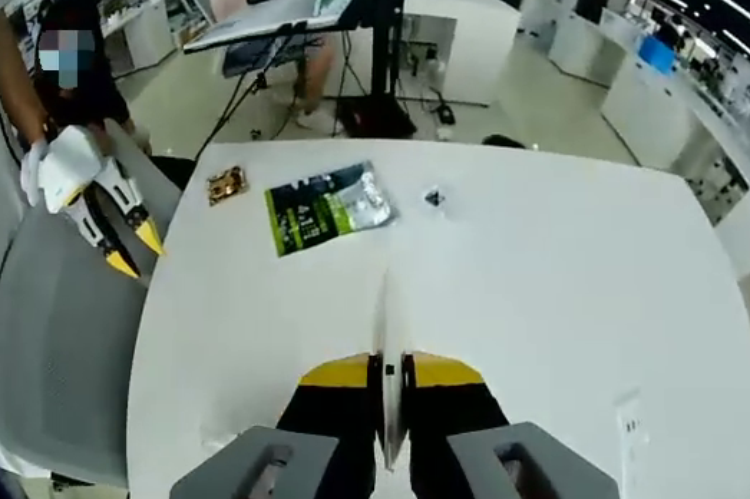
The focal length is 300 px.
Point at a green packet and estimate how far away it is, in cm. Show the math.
Pixel: (314, 210)
Endpoints: (271, 224), (380, 190)
Size in the image = √((380 − 271)² + (224 − 190)²) = 114 px
Physical size ≈ 14.9 cm
Distance = focal length × physical size / size in the image = 300 × 14.9 / 114 = 39.2 cm
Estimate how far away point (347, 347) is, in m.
0.281
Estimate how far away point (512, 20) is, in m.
1.408
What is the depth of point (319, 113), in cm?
167.5
